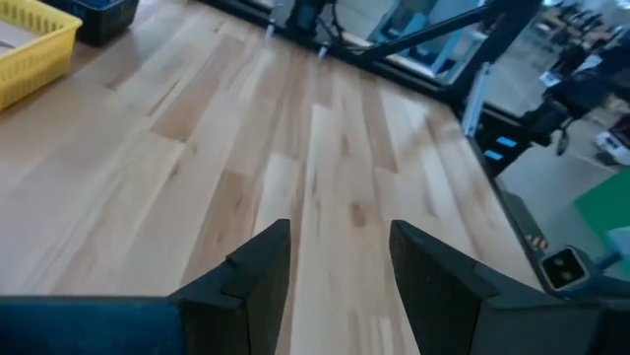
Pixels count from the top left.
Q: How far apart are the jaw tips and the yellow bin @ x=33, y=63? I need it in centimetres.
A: 32.8 centimetres
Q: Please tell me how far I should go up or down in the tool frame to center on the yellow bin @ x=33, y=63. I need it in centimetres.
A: up by 5.7 centimetres
